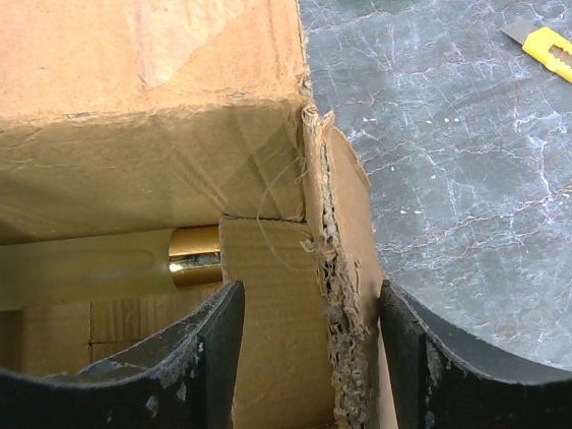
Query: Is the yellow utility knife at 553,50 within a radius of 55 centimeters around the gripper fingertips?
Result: Yes
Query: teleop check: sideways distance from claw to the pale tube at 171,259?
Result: 9.1 centimeters left
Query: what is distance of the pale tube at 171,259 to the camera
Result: 25.5 centimeters
